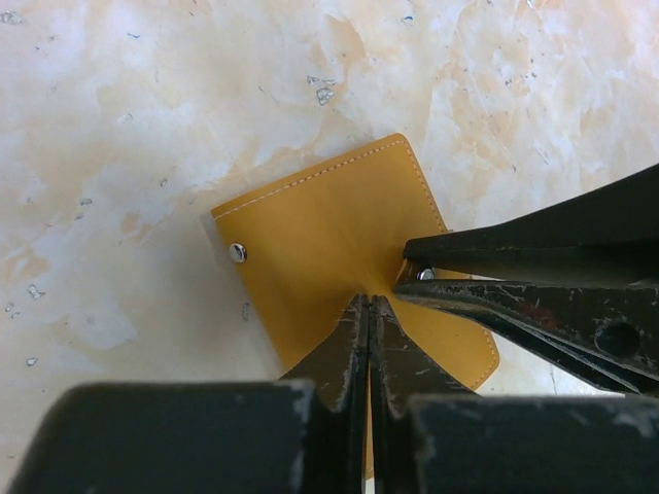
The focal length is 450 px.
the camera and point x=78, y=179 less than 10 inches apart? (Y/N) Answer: Y.
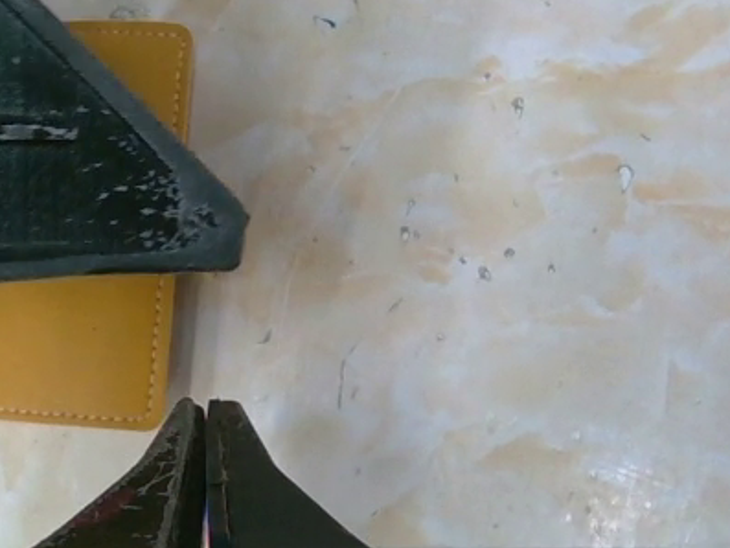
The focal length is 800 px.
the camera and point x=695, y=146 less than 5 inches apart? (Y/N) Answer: N.
